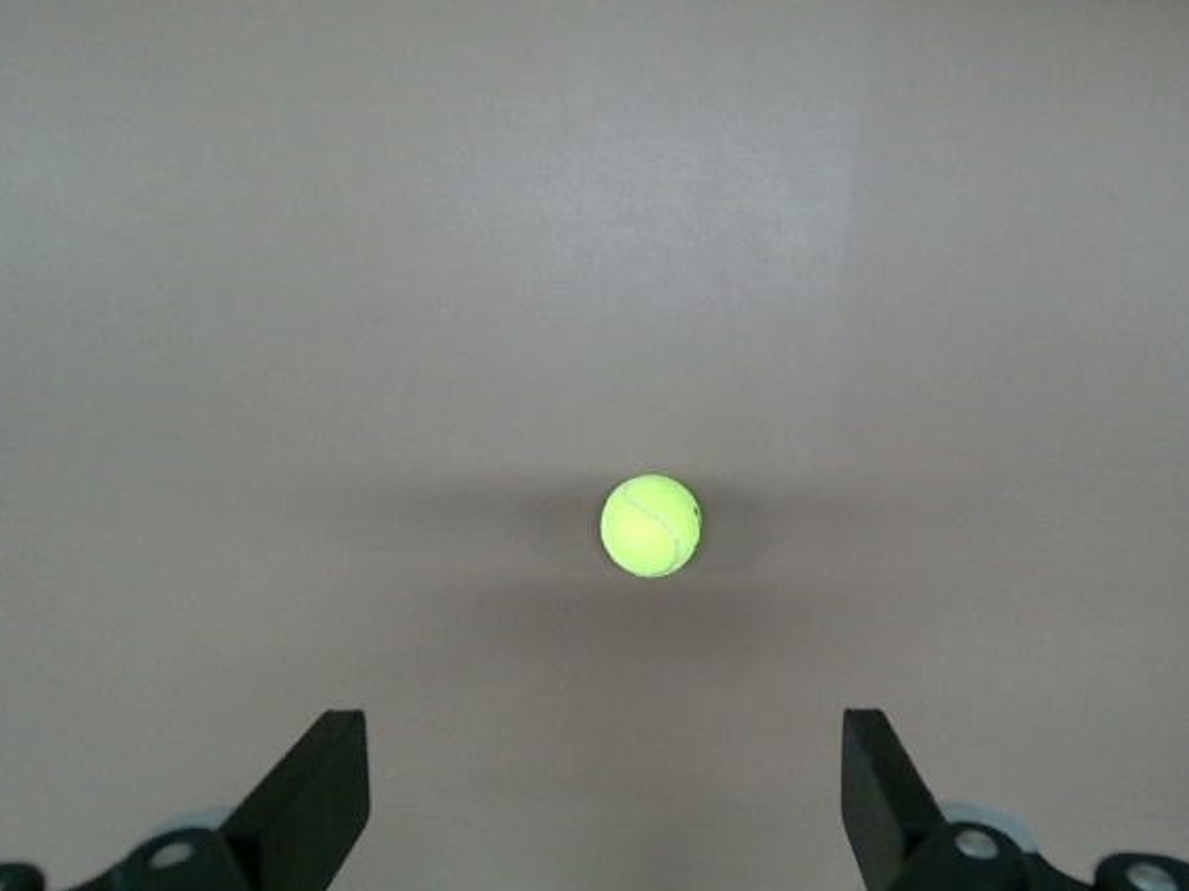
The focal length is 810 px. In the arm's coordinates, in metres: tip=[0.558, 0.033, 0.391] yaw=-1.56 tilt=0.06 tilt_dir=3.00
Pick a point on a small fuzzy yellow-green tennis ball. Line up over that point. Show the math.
Small fuzzy yellow-green tennis ball: pixel (648, 517)
Spot straight below the gripper: (648, 426)
Error right in the picture ~ 0.001 m
Error up in the picture ~ -0.041 m
Picture right, in the arm's axes = (cos(yaw), sin(yaw)) = (cos(-1.56), sin(-1.56)) = (0.011, -1.000)
Picture up, in the arm's axes = (-sin(yaw), cos(yaw)) = (1.000, 0.011)
Move = error right * picture right + error up * picture up = 0.001 * (0.011, -1.000) + (-0.041) * (1.000, 0.011) = (-0.041, -0.001) m
Target = tip + move = (0.558, 0.033) + (-0.041, -0.001) = (0.517, 0.032) m
Distance to move = sqrt((-0.041)**2 + (-0.001)**2) = 0.041 m
Lined up to begin with (within 0.02 m)? 0.041 >= 0.02, so no
